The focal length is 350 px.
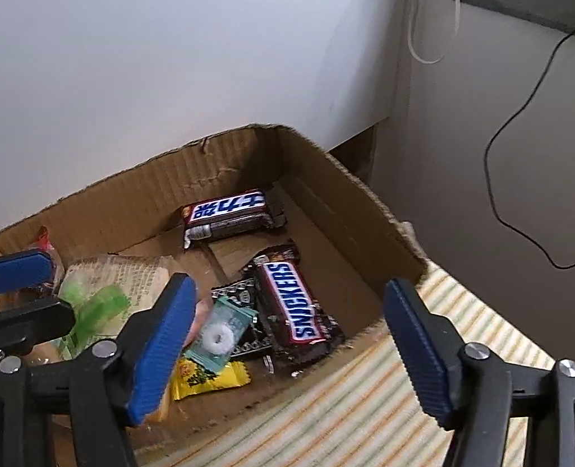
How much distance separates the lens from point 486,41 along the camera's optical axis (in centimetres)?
34.1

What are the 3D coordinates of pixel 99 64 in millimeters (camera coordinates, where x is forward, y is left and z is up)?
(230, 158, 136)

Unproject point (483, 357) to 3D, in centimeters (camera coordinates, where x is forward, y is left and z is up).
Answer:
(7.0, -4.6, -3.1)

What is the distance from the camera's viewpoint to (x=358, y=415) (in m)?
0.175

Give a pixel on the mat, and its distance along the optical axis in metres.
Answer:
(340,443), 0.165 metres

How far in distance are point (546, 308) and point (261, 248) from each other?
1.742 ft

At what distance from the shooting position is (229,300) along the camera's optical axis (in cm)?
20.4

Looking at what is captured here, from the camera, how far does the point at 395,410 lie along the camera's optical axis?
17.5 cm

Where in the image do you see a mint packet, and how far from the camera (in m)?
[220,332], 0.191 m

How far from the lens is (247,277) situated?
217 mm

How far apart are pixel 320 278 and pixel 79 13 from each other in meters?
0.271

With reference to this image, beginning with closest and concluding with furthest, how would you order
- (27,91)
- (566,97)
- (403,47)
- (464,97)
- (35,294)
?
(35,294) < (27,91) < (566,97) < (464,97) < (403,47)

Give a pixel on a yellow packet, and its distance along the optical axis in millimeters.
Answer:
[208,377], 181 millimeters

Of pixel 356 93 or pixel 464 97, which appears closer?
pixel 464 97

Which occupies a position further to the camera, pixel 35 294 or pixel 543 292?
pixel 543 292

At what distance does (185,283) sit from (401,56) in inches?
20.16

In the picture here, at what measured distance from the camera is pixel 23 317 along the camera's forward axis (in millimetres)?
99

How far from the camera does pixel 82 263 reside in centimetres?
20.0

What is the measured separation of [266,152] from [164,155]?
0.079m

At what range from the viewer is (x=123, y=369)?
7.1 cm
